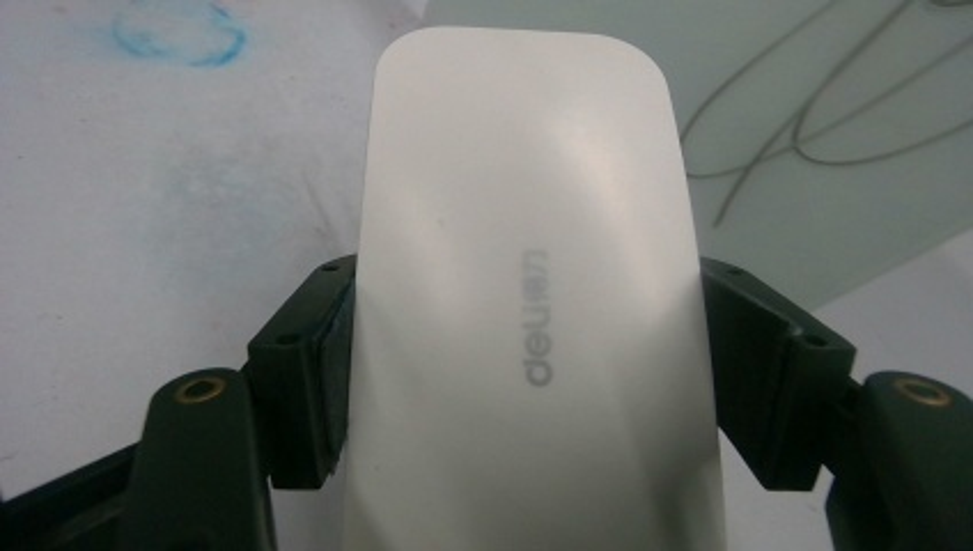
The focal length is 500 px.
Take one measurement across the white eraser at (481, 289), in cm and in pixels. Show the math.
True size ≈ 6.1 cm
Endpoints: (356, 289), (701, 289)
Size in the image = 701 - 356 = 345 px
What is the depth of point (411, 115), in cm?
9.5
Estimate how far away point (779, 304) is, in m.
0.08
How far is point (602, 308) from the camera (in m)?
0.09
